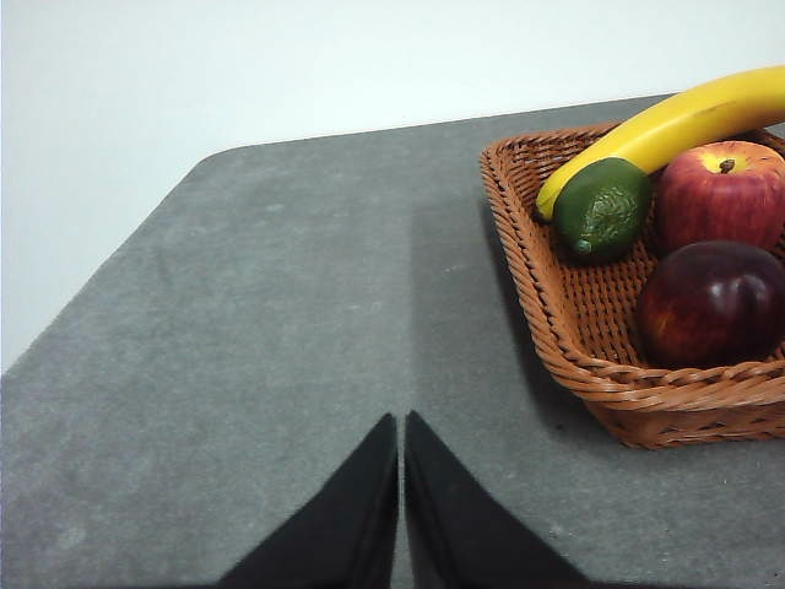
Pulling the red apple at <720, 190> toward the side edge of the photo it's closest to: right or left?
right

In a mirror-image copy of this photo, is the red apple to the right or left of the green fruit at <601, 209>?
left

Sweeping your gaze from the left side of the picture, which of the green fruit at <601, 209> or the banana would you notice earlier?
the green fruit

Working up from the photo's lower edge, would the banana be met sooner than the green fruit at <601, 209>?
no

